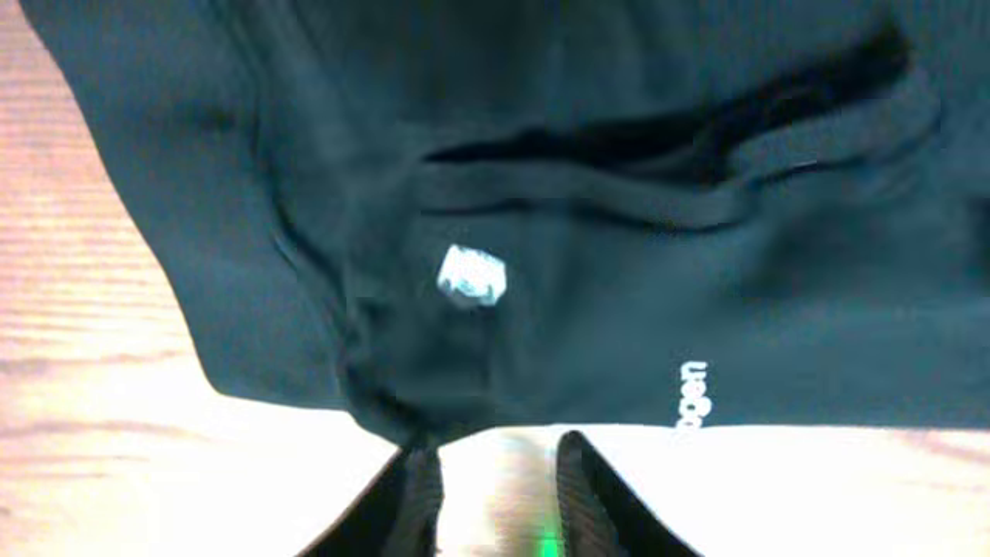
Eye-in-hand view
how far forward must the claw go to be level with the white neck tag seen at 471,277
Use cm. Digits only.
10.1
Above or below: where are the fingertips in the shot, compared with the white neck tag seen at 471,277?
below
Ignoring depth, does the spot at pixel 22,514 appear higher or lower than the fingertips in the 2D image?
lower
